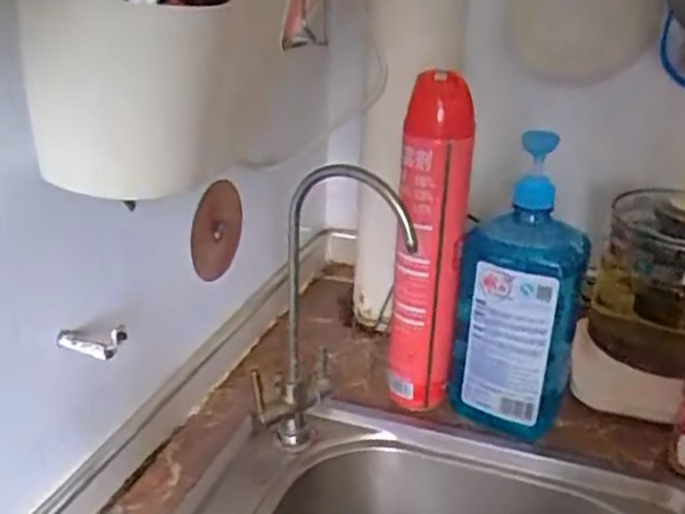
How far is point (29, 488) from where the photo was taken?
1.813 ft

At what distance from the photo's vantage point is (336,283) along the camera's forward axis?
977 mm

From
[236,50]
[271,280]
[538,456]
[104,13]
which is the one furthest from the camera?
[271,280]

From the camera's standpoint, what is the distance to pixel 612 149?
85.9 centimetres

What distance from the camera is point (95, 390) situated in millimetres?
599

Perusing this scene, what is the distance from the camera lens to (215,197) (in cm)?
68.2

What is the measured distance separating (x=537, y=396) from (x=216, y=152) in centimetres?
38.5

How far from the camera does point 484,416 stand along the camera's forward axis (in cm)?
68.6

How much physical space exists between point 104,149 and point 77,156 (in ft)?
0.083

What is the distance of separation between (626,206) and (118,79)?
1.728ft

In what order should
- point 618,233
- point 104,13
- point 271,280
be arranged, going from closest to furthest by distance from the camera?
point 104,13 < point 618,233 < point 271,280

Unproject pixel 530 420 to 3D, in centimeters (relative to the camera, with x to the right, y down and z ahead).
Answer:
(17.9, 15.6, 66.1)

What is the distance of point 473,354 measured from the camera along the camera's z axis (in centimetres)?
67.6

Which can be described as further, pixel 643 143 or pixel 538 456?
pixel 643 143

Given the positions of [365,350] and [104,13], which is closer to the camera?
[104,13]

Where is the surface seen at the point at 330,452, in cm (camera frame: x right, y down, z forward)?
(-1.2, 18.9, 67.3)

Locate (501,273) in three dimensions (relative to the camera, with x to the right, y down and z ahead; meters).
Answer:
(0.143, 0.015, 0.623)

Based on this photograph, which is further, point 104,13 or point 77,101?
point 77,101

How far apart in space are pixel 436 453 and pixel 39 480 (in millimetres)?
357

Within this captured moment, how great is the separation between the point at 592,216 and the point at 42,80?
2.157ft

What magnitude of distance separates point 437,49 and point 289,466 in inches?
18.06

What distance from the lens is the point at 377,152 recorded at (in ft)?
2.733

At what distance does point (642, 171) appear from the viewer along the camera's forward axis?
0.865 m
